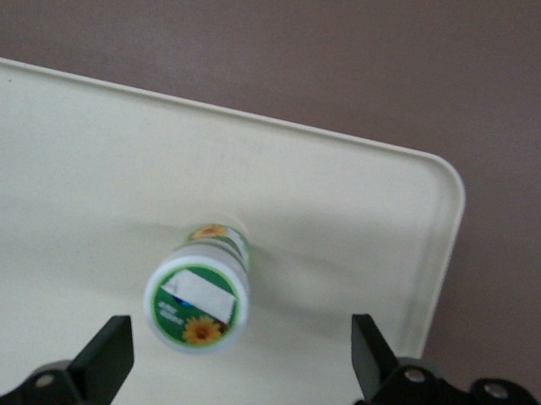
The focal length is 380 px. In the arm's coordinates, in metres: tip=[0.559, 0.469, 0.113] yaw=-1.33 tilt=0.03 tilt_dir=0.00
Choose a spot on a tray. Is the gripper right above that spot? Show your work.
Tray: pixel (49, 179)
Where the gripper would land: (248, 282)
Error right in the picture ≈ -0.145 m
Error up in the picture ≈ 0.051 m
Picture right, in the arm's axes = (cos(yaw), sin(yaw)) = (cos(-1.33), sin(-1.33)) = (0.238, -0.971)
Picture up, in the arm's axes = (-sin(yaw), cos(yaw)) = (0.971, 0.238)
Move = error right * picture right + error up * picture up = -0.145 * (0.238, -0.971) + 0.051 * (0.971, 0.238) = (0.015, 0.153) m
Goal = tip + move = (0.559, 0.469) + (0.015, 0.153) = (0.574, 0.622) m
Distance to move = sqrt(0.015^2 + 0.153^2) = 0.154 m
Lined up (within 0.02 m)? 0.154 >= 0.02, so no
